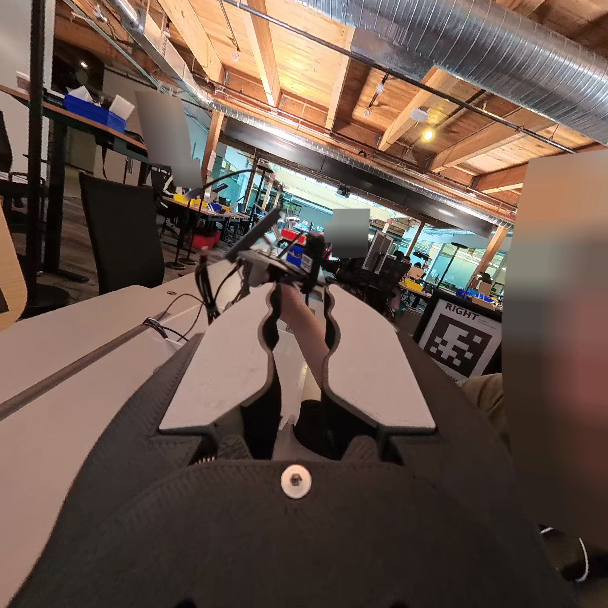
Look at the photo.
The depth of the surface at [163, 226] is 4.59 m.
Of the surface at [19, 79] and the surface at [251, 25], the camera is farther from the surface at [251, 25].
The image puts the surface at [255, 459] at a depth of 0.39 m.
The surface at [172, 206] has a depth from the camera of 4.23 m.
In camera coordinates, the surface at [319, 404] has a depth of 0.55 m.
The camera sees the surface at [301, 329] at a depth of 0.50 m.
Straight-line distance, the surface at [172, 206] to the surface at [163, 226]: 0.55 m.
